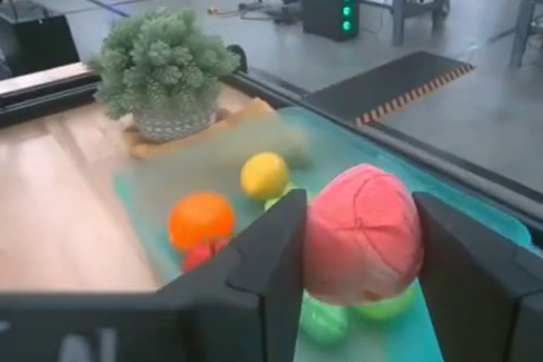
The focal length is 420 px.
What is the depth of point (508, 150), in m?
2.178
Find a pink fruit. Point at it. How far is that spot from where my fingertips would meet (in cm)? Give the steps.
Where the fingertips would meet: pixel (361, 214), depth ≈ 10.9 cm
Pink fruit: pixel (360, 235), depth ≈ 9.1 cm
Forward = object depth - fingertip depth = 9.1 - 10.9 = -1.8 cm
Right of the fingertips ≈ -0.2 cm
Down from the fingertips ≈ 0.2 cm
Distance = √(forward² + right² + down²) = √((-1.8)² + (-0.2)² + 0.2²) = 1.8 cm
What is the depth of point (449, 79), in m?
2.995
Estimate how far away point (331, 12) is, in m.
3.729
